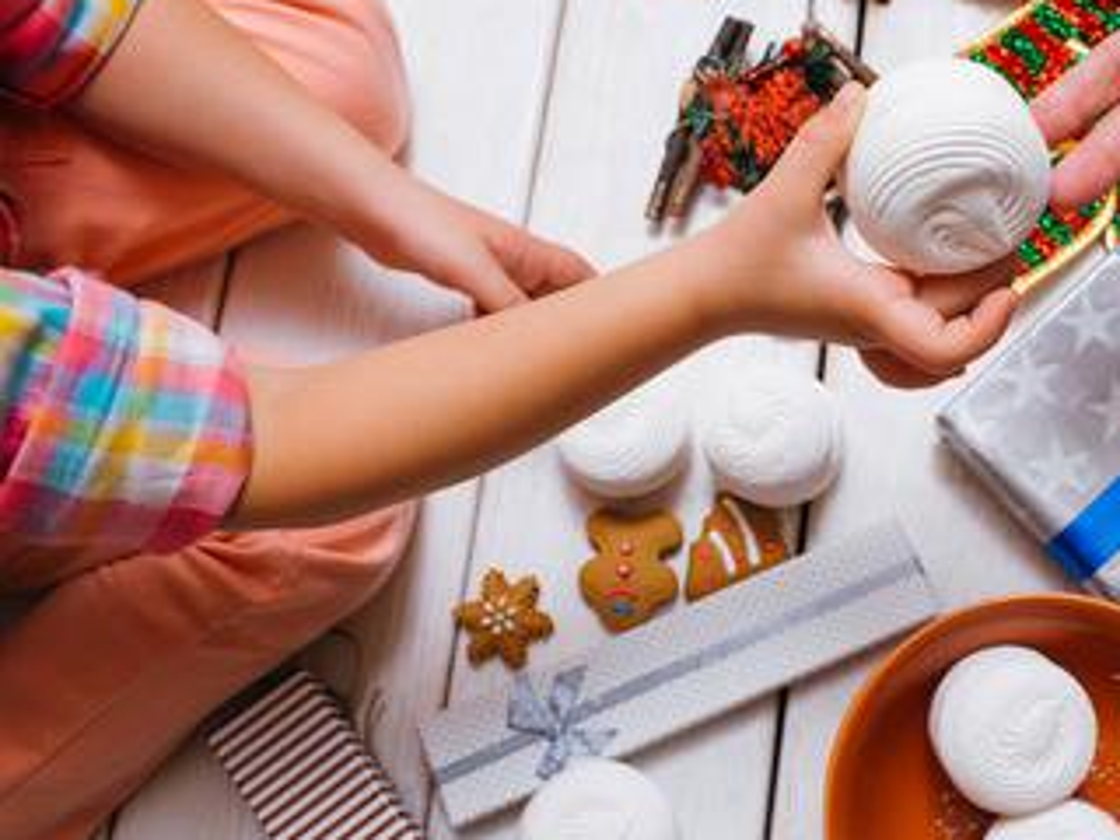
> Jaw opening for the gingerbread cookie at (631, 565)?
I'd estimate 4.4 centimetres.
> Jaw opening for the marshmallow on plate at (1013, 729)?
I'd estimate 6.0 centimetres.
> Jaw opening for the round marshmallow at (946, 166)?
I'd estimate 6.2 centimetres.
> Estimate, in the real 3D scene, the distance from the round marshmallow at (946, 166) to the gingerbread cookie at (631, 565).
Straight line: 23.4 centimetres.
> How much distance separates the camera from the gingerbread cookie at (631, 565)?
73.5 centimetres or so.
